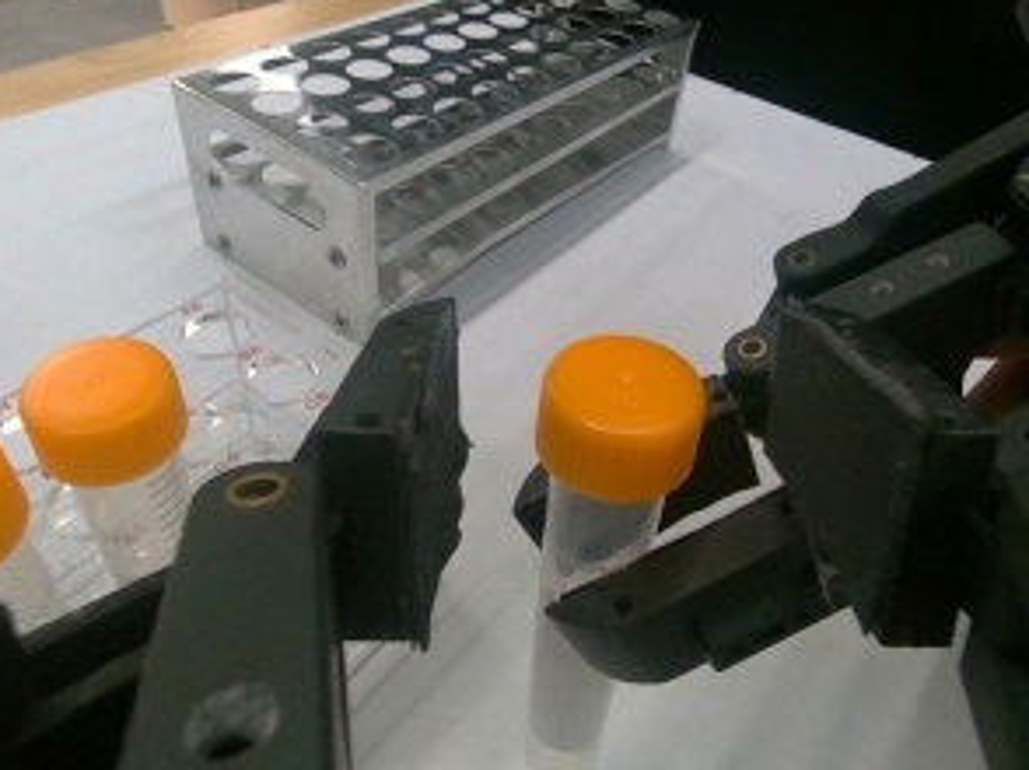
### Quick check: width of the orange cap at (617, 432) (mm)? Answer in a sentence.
Width-wise, the orange cap at (617, 432) comes in at 20mm.

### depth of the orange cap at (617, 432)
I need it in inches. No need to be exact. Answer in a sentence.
The camera is separated from the orange cap at (617, 432) by 4in.

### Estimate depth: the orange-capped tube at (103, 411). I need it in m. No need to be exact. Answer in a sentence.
From the viewpoint of this photo, the orange-capped tube at (103, 411) is 0.11m away.

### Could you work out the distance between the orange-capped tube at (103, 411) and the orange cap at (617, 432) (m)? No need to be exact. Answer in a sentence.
Measured point to point, the orange-capped tube at (103, 411) and the orange cap at (617, 432) are 0.07m apart.

